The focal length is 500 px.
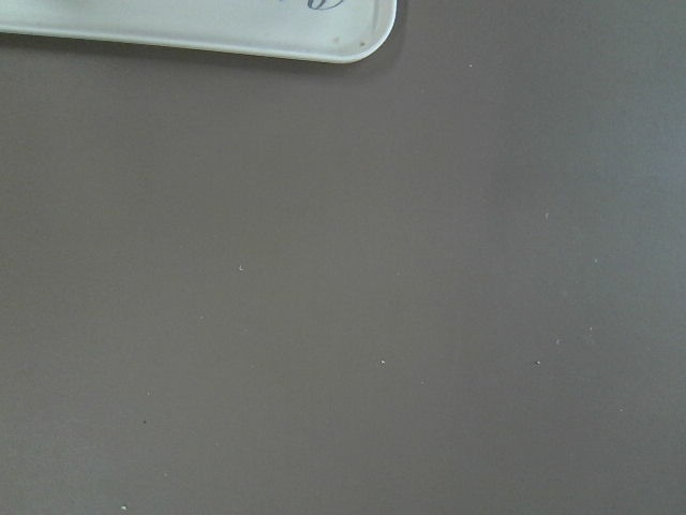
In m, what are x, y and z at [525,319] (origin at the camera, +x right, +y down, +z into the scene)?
(0.125, 0.040, 0.344)

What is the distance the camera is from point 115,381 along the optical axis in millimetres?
331

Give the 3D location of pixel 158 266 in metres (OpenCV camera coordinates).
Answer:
(-0.122, 0.004, 0.328)

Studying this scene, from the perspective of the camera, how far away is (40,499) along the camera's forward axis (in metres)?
0.33

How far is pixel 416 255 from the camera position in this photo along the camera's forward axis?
1.105ft

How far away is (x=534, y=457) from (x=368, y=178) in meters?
0.23

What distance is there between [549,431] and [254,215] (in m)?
0.25

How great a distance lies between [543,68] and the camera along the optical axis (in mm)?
334

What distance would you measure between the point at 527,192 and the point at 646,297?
113 mm

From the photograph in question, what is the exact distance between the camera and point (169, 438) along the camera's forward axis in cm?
33.5

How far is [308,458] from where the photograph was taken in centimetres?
34.1

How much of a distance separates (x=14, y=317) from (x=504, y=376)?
329 mm

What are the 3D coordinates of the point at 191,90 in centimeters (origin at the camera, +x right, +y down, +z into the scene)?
(-9.8, -11.0, 32.2)

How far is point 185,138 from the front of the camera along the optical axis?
324 millimetres

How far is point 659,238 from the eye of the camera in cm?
34.6

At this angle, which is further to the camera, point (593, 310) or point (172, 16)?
point (593, 310)

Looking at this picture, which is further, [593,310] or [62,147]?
[593,310]

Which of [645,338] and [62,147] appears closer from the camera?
[62,147]

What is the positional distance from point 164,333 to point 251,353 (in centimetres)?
5.9

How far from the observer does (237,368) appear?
335mm

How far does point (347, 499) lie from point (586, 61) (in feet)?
1.11
